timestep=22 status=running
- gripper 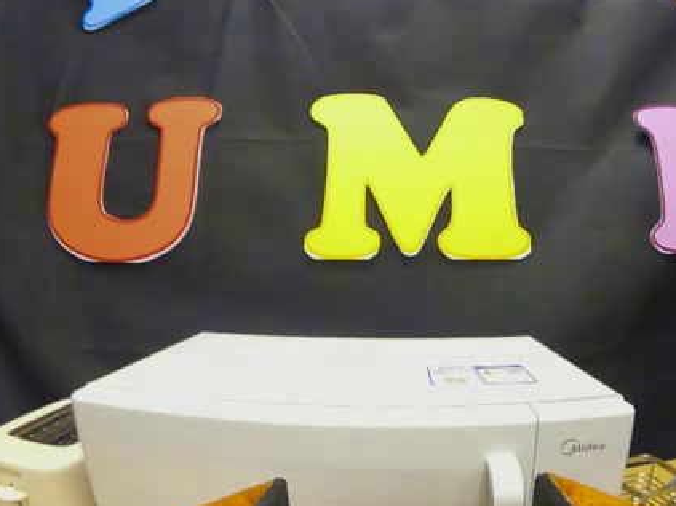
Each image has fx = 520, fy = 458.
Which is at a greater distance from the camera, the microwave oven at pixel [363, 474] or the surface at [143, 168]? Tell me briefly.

The surface at [143, 168] is further away.

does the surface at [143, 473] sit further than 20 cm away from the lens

yes

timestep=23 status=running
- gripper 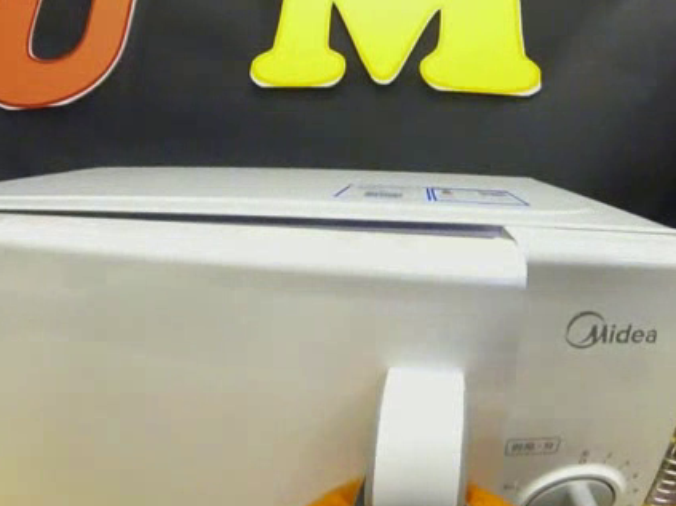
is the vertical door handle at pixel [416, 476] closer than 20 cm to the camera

yes

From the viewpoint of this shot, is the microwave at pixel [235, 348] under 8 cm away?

no

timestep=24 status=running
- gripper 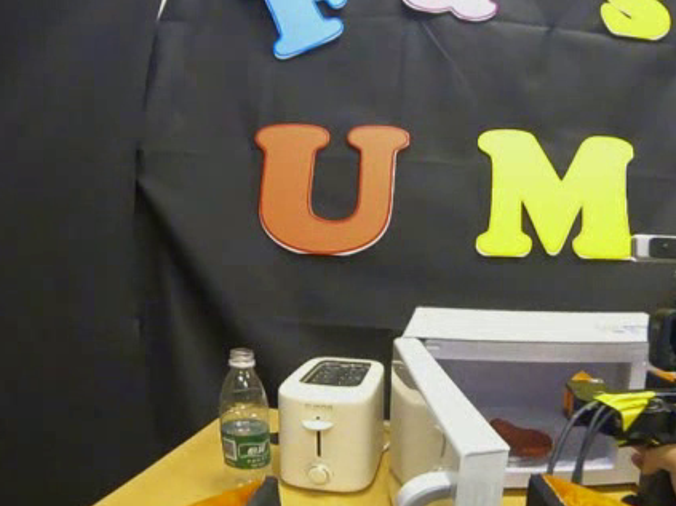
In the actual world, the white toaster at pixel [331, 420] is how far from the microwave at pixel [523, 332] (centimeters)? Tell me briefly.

Straight line: 26.1 cm.

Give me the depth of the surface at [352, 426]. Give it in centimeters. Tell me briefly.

Looks like 57.2 cm.

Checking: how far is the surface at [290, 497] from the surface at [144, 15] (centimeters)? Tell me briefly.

Approximately 102.2 cm.

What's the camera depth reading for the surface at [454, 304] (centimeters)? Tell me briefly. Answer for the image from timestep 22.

It's about 73.1 cm away.

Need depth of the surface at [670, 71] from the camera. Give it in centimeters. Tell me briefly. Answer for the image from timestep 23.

48.2 cm, roughly.

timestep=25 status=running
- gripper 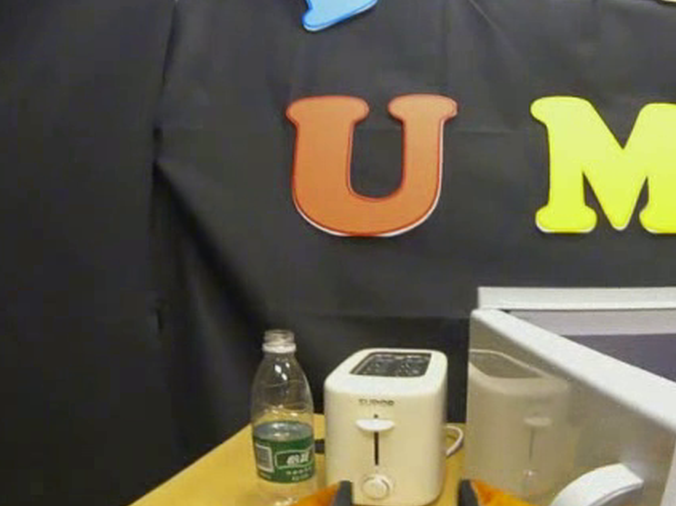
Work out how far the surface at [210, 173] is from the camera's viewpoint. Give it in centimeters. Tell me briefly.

87.1 cm, roughly.

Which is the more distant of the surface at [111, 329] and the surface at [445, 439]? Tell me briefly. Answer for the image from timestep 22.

The surface at [111, 329] is deeper.

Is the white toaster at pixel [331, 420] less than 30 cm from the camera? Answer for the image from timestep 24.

no

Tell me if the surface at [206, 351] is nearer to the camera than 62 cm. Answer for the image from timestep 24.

no

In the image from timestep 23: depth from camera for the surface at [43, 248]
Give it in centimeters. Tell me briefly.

I'd estimate 13.7 cm.

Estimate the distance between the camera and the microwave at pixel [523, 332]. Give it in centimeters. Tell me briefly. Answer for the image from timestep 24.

It's about 58.3 cm away.

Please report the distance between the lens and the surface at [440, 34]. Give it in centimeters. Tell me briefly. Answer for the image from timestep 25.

I'd estimate 88.2 cm.

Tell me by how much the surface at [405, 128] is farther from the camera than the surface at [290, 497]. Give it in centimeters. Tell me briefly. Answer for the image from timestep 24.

It's 42.3 cm deeper.

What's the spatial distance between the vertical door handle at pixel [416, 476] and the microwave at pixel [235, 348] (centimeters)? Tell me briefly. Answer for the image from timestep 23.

~5.9 cm

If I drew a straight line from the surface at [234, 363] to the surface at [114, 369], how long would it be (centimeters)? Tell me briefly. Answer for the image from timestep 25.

I get 22.1 cm.

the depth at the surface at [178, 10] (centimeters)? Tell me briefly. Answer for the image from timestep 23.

54.9 cm from the camera.

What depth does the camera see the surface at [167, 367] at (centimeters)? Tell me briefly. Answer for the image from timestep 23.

Its depth is about 13.5 cm.

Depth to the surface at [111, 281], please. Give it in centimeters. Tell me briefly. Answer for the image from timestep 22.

About 72.6 cm from the camera.

